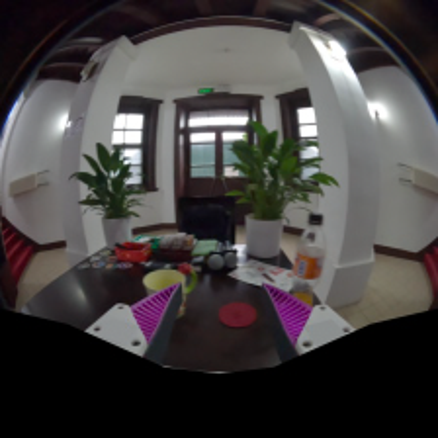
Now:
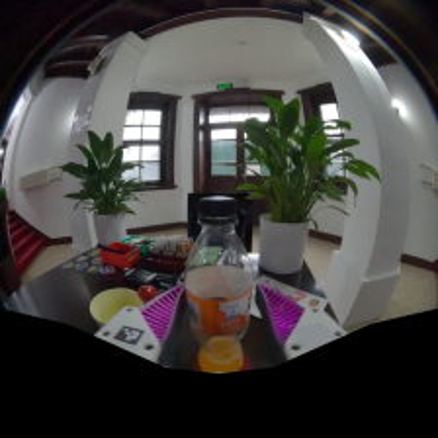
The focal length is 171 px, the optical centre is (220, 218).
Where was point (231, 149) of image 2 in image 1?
[210, 152]
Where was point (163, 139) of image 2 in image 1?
[145, 143]
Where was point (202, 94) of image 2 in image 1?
[183, 99]
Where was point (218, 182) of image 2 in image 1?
[197, 184]
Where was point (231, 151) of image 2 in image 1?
[210, 154]
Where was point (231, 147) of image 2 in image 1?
[210, 150]
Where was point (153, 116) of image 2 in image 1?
[135, 120]
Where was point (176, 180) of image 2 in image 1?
[158, 183]
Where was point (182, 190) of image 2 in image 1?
[164, 192]
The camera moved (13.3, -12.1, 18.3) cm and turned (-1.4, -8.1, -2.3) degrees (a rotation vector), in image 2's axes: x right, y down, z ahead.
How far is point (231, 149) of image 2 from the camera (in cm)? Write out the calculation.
In image 1: (210, 152)
Lens distortion: small
With the camera's turn undone = (210, 152) rotated by (1.4, 8.1, 2.3) degrees = (237, 147)
Shift in x = 237 - 231 = 6 px, too small to triangulate
Depth by eye ≈ 416.3 cm
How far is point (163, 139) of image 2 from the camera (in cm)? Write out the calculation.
In image 1: (145, 143)
Lens distortion: too large to triangulate
Depth by eye ≈ 394.8 cm
